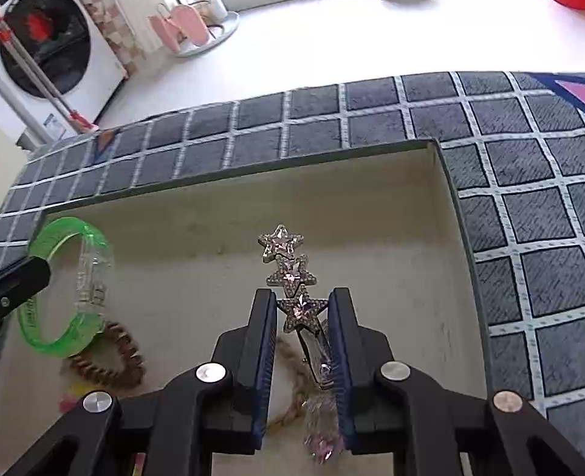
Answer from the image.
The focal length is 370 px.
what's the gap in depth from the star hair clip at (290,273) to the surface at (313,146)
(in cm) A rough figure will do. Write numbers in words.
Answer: Ten centimetres.
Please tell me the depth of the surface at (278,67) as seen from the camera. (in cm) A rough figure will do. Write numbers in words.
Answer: One hundred twenty-seven centimetres.
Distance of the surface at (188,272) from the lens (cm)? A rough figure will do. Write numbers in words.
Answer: Twenty-two centimetres.
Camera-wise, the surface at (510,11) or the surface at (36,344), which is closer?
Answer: The surface at (36,344).
